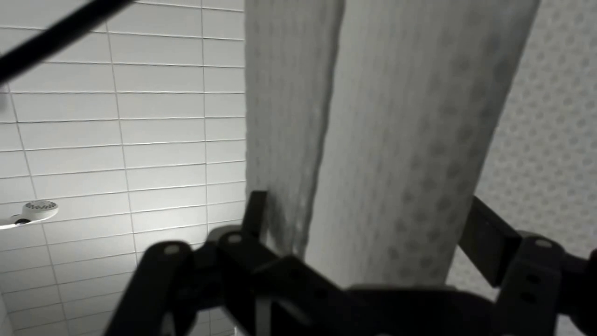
How far does the camera sit from point (x=73, y=297)? Give it in centimeters. Leave out the unit. -> 111.6
How far does point (x=73, y=297) sit from point (x=212, y=94)? Give it in centimeters. Leave out the unit. -> 80.5
How much distance separates the camera from point (x=202, y=57)? Give it in centimeters. Leave out the unit. -> 96.9
Need depth of point (x=212, y=94) from the camera. Give it in centimeters. Leave out the unit. -> 101.8
